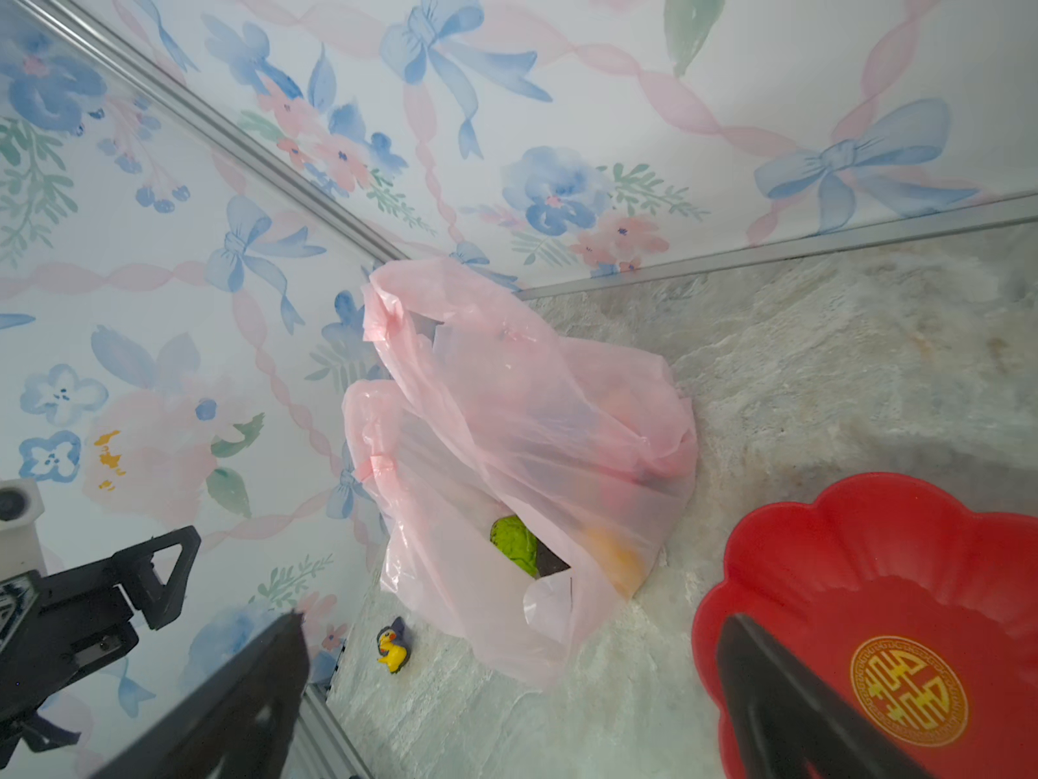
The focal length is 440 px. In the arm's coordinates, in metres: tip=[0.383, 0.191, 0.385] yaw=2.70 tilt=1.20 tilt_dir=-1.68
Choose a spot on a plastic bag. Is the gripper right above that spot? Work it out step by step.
Plastic bag: pixel (592, 456)
Spot straight below the gripper: (827, 692)
Gap right in the picture ≈ -0.098 m
Gap up in the picture ≈ 0.163 m
Picture right, in the arm's axes = (cos(yaw), sin(yaw)) = (cos(2.70), sin(2.70)) = (-0.904, 0.427)
Picture up, in the arm's axes = (-sin(yaw), cos(yaw)) = (-0.427, -0.904)
Move = gap right × picture right + gap up × picture up = -0.098 × (-0.904, 0.427) + 0.163 × (-0.427, -0.904) = (0.019, -0.189) m
New position = tip + move = (0.383, 0.191) + (0.019, -0.189) = (0.402, 0.002) m
Length of the move = √(0.019² + (-0.189)²) = 0.190 m
Lined up (within 0.02 m)? 0.190 ≥ 0.02, so no
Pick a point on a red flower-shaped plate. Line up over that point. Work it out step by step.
Red flower-shaped plate: pixel (972, 626)
Spot straight below the gripper: (827, 692)
Gap right in the picture ≈ 0.098 m
Gap up in the picture ≈ 0.032 m
Picture right, in the arm's axes = (cos(yaw), sin(yaw)) = (cos(2.70), sin(2.70)) = (-0.904, 0.427)
Picture up, in the arm's axes = (-sin(yaw), cos(yaw)) = (-0.427, -0.904)
Move = gap right × picture right + gap up × picture up = 0.098 × (-0.904, 0.427) + 0.032 × (-0.427, -0.904) = (-0.102, 0.013) m
New position = tip + move = (0.383, 0.191) + (-0.102, 0.013) = (0.281, 0.204) m
Length of the move = √((-0.102)² + 0.013²) = 0.103 m
Already lined up (within 0.02 m)? 0.103 ≥ 0.02, so no
